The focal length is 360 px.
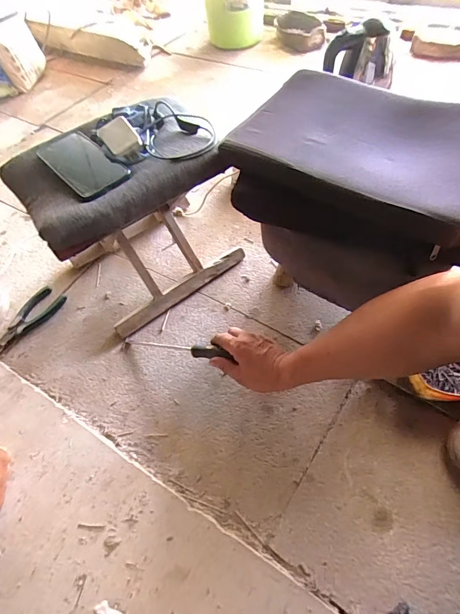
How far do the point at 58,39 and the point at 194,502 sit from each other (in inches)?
66.79

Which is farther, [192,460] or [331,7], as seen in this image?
[331,7]

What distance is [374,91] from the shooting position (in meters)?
0.511

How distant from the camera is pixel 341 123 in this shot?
48.0cm

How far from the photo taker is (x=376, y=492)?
503 millimetres

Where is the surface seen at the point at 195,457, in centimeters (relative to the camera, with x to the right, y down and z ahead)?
(-5.1, 22.8, 56.2)

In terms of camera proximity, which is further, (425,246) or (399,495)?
(399,495)

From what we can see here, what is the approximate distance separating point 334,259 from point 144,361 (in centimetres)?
38.3

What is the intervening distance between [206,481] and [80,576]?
0.188m

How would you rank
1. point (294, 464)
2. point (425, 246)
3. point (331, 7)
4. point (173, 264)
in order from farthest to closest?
point (331, 7) → point (173, 264) → point (294, 464) → point (425, 246)

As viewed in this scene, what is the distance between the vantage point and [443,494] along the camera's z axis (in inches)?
19.32

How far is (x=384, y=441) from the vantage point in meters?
0.538

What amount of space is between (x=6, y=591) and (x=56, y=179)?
55.1 centimetres

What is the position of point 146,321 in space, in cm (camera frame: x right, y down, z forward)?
(-15.8, 2.6, 69.9)

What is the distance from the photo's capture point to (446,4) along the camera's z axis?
115.3 cm

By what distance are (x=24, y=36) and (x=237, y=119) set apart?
0.759 meters

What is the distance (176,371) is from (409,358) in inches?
15.61

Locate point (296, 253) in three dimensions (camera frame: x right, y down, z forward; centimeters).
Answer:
(10.3, -8.3, 54.1)

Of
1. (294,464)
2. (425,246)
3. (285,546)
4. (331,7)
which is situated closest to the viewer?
(425,246)

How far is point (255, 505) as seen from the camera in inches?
20.36

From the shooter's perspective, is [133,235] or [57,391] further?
[133,235]

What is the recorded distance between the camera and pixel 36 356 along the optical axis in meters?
0.693

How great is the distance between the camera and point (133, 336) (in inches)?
27.06
